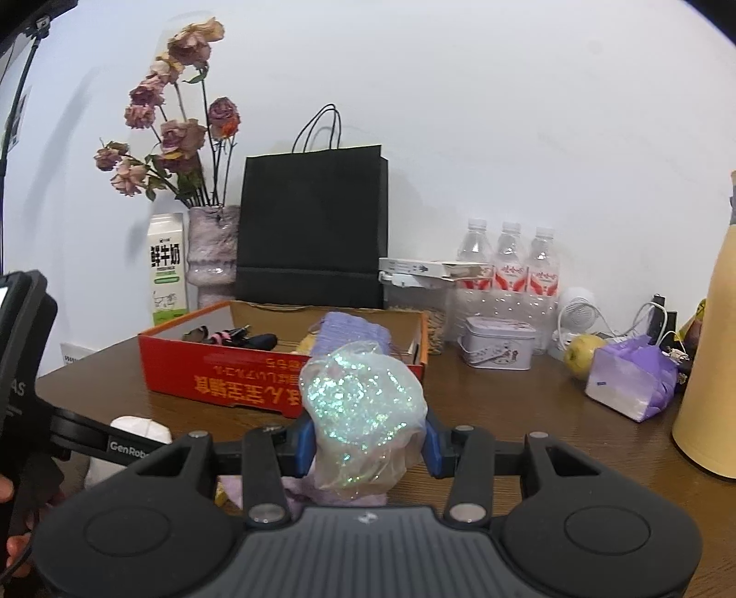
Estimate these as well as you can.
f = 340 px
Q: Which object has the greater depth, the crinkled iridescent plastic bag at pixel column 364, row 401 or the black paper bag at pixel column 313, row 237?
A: black paper bag
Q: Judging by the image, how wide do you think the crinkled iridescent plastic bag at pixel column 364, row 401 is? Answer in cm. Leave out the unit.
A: 4.0
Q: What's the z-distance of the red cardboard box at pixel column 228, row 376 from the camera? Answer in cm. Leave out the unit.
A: 32.4
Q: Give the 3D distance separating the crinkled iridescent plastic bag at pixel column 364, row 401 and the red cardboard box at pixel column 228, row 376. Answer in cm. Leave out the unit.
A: 24.9
